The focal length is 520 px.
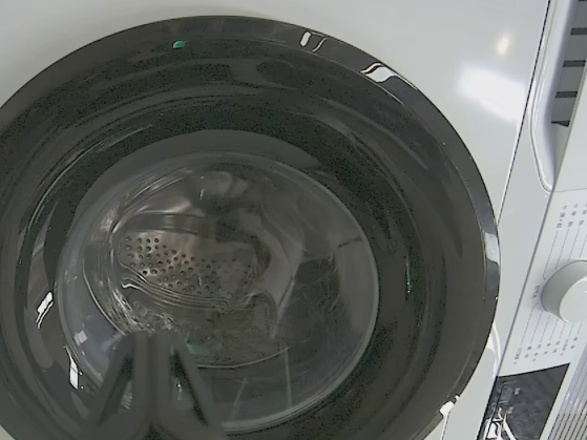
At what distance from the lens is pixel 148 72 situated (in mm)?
343

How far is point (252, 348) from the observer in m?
0.53

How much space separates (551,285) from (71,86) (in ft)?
1.39

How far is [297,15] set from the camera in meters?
0.37

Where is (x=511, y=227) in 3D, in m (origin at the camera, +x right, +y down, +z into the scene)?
(0.168, 0.008, 0.462)

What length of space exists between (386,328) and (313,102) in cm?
21.6

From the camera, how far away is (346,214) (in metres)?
0.45

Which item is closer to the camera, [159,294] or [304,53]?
[304,53]

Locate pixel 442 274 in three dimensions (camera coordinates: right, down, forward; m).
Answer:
(0.112, 0.044, 0.440)

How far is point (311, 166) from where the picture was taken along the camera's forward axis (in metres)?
0.42

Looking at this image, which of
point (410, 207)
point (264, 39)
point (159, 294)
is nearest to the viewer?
point (264, 39)

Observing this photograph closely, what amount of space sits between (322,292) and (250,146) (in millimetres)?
165

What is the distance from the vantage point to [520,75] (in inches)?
16.22

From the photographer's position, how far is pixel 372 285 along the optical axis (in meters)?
0.48

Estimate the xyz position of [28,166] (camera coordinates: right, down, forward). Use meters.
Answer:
(-0.192, -0.040, 0.353)

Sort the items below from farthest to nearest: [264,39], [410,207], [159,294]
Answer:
[159,294], [410,207], [264,39]

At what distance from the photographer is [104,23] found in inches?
13.59

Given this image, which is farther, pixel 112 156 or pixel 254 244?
pixel 254 244

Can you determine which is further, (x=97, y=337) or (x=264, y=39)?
(x=97, y=337)

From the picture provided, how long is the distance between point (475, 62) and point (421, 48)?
0.04 m

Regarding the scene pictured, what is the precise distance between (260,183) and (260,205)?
25mm

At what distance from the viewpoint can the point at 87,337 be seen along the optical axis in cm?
47.4

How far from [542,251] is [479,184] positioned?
0.391 feet
